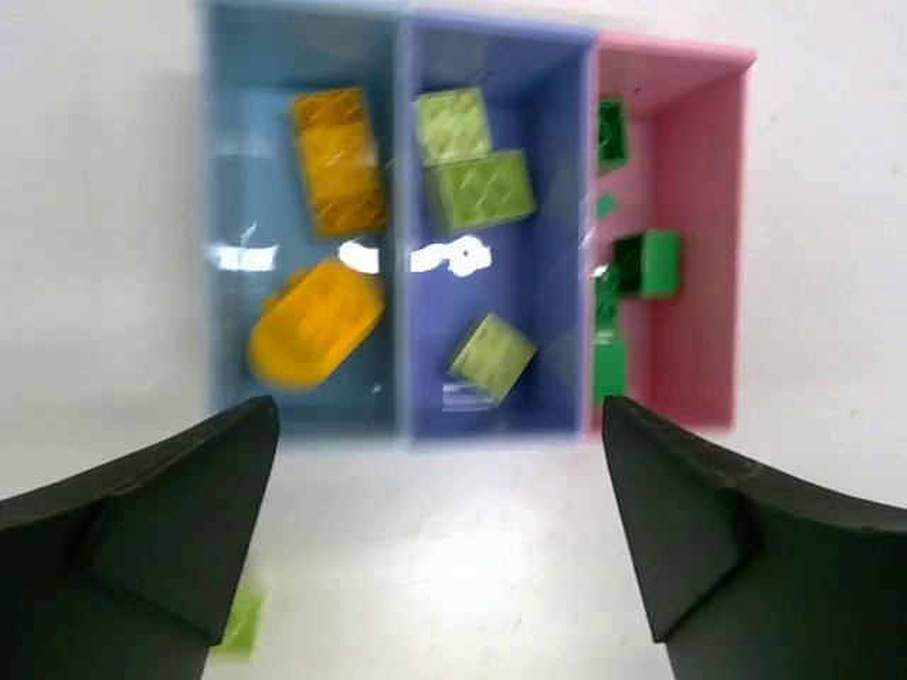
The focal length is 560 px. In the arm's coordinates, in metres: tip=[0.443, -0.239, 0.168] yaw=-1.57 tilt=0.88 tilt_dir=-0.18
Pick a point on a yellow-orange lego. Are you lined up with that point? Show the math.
Yellow-orange lego: pixel (309, 326)
Going straight down, the gripper lands at: (404, 384)
Offset right in the image ≈ -0.037 m
Offset up in the image ≈ 0.023 m
Image right, in the arm's axes = (cos(yaw), sin(yaw)) = (cos(-1.57), sin(-1.57)) = (0.001, -1.000)
Image up, in the arm's axes = (-sin(yaw), cos(yaw)) = (1.000, 0.001)
Move = offset right × image right + offset up × image up = -0.037 × (0.001, -1.000) + 0.023 × (1.000, 0.001) = (0.023, 0.037) m
New position = tip + move = (0.443, -0.239) + (0.023, 0.037) = (0.466, -0.202) m
Length of the move = √(0.023² + 0.037²) = 0.044 m
Lined up (within 0.02 m)? 0.044 ≥ 0.02, so no
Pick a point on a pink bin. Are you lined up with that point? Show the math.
Pink bin: pixel (682, 91)
Going straight down, the gripper lands at: (404, 384)
Offset right in the image ≈ 0.139 m
Offset up in the image ≈ 0.137 m
Image right, in the arm's axes = (cos(yaw), sin(yaw)) = (cos(-1.57), sin(-1.57)) = (0.001, -1.000)
Image up, in the arm's axes = (-sin(yaw), cos(yaw)) = (1.000, 0.001)
Move = offset right × image right + offset up × image up = 0.139 × (0.001, -1.000) + 0.137 × (1.000, 0.001) = (0.137, -0.139) m
New position = tip + move = (0.443, -0.239) + (0.137, -0.139) = (0.580, -0.378) m
Length of the move = √(0.137² + (-0.139)²) = 0.195 m
Lined up (within 0.02 m)? 0.195 ≥ 0.02, so no
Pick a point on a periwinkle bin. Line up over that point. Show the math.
Periwinkle bin: pixel (517, 269)
Going straight down, the gripper lands at: (404, 384)
Offset right in the image ≈ 0.068 m
Offset up in the image ≈ 0.053 m
Image right, in the arm's axes = (cos(yaw), sin(yaw)) = (cos(-1.57), sin(-1.57)) = (0.001, -1.000)
Image up, in the arm's axes = (-sin(yaw), cos(yaw)) = (1.000, 0.001)
Move = offset right × image right + offset up × image up = 0.068 × (0.001, -1.000) + 0.053 × (1.000, 0.001) = (0.053, -0.068) m
New position = tip + move = (0.443, -0.239) + (0.053, -0.068) = (0.496, -0.307) m
Length of the move = √(0.053² + (-0.068)²) = 0.086 m
Already lined up (within 0.02 m)? 0.086 ≥ 0.02, so no
